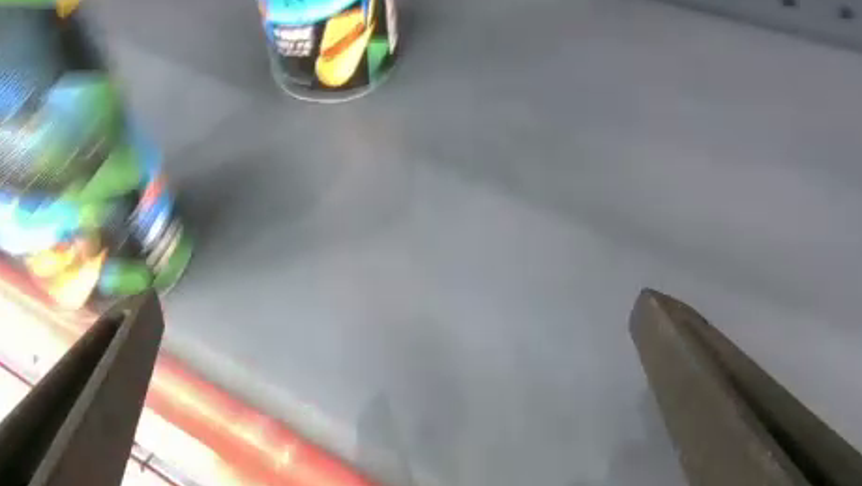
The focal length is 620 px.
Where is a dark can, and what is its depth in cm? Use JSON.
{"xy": [330, 30], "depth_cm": 27.7}
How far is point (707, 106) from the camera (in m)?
0.29
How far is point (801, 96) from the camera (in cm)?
28.7
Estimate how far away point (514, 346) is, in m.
0.24
